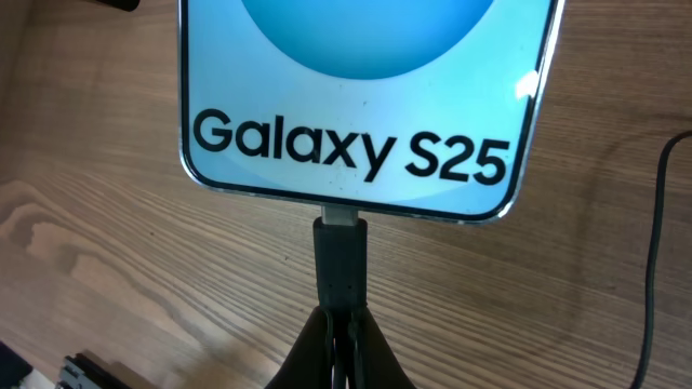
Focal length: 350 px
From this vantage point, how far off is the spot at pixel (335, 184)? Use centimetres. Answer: 7.3cm.
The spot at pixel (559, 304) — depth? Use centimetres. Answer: 26.3cm.
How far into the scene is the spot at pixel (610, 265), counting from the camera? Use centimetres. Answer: 25.4cm.
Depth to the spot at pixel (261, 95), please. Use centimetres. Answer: 7.0cm.
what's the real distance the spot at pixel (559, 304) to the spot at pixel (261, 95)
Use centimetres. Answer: 28.3cm.
